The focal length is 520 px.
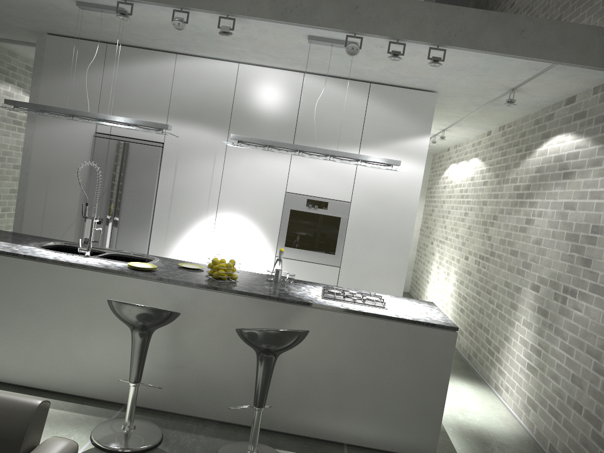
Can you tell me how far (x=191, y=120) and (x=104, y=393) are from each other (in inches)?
116

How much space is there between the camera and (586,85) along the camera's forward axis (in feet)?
14.4

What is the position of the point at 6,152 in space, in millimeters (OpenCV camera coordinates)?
(-3586, -899, 6355)

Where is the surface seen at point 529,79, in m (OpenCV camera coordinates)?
(1.95, -1.26, 4.48)

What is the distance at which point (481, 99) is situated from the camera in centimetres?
550

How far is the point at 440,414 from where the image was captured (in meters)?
3.69

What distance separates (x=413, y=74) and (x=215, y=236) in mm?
2601

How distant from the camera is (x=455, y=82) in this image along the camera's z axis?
16.3 feet

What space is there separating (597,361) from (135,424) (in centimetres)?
318

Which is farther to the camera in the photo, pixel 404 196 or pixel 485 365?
pixel 485 365

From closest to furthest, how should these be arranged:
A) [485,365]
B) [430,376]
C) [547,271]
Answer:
[430,376] → [547,271] → [485,365]

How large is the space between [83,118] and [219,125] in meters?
1.47

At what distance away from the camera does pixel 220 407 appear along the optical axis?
3.77m

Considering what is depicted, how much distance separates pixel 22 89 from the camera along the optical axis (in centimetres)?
630

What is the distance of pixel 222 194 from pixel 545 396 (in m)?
3.59

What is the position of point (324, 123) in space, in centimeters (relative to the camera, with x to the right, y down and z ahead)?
(23, -108, 550)

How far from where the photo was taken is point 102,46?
558cm

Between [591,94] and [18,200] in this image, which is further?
[18,200]

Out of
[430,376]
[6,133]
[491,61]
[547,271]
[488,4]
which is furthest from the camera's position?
[488,4]

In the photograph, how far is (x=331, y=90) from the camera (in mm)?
5482

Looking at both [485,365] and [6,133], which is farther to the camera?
[6,133]

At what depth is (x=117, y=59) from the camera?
558 cm

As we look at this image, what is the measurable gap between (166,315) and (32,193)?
11.2 ft
